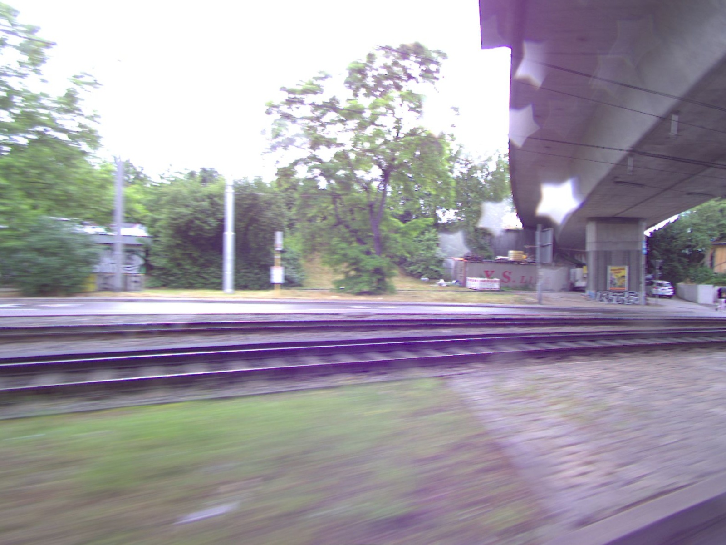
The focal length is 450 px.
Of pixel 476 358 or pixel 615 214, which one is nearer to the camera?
pixel 476 358

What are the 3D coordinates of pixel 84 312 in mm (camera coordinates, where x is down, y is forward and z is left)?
(1040, 12214, 7537)

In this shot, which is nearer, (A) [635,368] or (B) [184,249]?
(A) [635,368]

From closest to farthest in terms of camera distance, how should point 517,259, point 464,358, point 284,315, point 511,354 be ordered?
1. point 464,358
2. point 511,354
3. point 284,315
4. point 517,259

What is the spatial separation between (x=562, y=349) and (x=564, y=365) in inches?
77.1

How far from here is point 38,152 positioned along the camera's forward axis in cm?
2251

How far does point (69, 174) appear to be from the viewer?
26031 mm

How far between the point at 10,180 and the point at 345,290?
17.2 m

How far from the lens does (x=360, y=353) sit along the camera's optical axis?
8452 millimetres

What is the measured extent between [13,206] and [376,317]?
17.5 meters

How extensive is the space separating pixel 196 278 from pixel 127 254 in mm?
7087

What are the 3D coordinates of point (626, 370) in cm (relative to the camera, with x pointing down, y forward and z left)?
(143, 669, -399)

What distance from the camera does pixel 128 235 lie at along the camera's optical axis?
118ft

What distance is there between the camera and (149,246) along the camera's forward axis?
40663 mm

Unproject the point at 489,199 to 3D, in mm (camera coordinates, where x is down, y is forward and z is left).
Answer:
(-7940, 50412, -14336)

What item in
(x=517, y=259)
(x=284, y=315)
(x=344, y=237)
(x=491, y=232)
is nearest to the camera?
(x=284, y=315)

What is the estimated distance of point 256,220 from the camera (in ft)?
113

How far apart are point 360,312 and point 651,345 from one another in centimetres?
813

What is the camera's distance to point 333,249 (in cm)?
3171

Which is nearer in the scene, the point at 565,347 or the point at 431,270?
the point at 565,347

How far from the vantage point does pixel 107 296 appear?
18.5 m

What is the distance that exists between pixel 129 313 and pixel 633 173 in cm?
2227

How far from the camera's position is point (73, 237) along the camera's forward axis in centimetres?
2090
